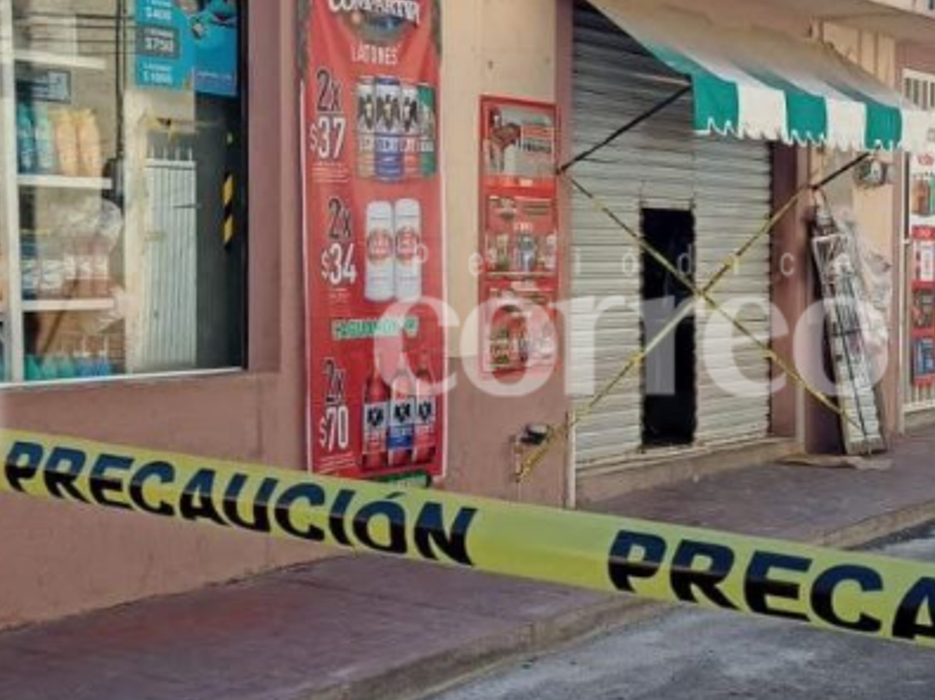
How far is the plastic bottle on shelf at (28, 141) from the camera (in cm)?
736.7
